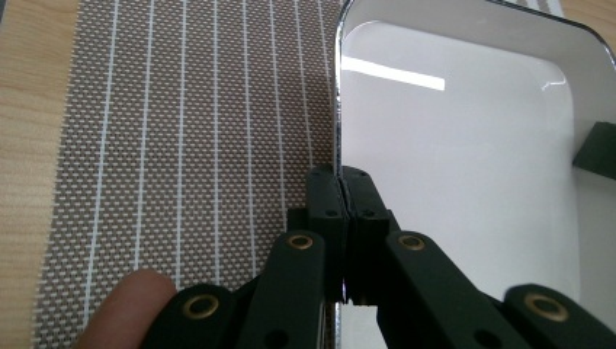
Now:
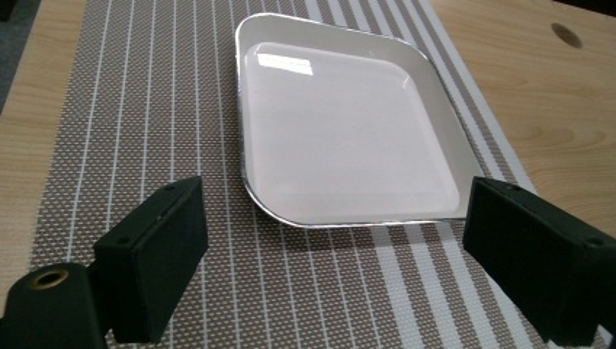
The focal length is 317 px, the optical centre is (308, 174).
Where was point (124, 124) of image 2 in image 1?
[149, 153]
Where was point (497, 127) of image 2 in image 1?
hidden
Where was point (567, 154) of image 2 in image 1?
out of view
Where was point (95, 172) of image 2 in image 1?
[113, 232]
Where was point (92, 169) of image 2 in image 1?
[108, 228]
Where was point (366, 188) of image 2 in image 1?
[455, 244]
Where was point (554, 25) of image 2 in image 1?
out of view
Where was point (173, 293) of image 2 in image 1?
on the gripper
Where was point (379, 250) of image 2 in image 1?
hidden
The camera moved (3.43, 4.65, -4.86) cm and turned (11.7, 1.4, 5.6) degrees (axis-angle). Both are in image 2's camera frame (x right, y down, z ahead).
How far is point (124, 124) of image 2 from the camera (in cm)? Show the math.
In image 1: (149, 153)
Lens distortion: small
Without the rotation = (149, 153) rotated by (-11.7, -1.4, -5.6) degrees = (139, 235)
Parallax in y = 235 − 124 = 111 px
Pixels from centre = 235 − 174 = 61 px
Depth = (focal length × move down − pixels from centre × move ahead) ÷ parallax = (317 × 4.65 − 61 × (-4.86)) ÷ 111 = (1474.05 − (-296.46)) ÷ 111 = 1770.51 ÷ 111 = 16.0 cm
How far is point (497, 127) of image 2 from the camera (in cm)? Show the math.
In image 1: hidden, so can't triangulate
Estimated depth ≈ 26.0 cm
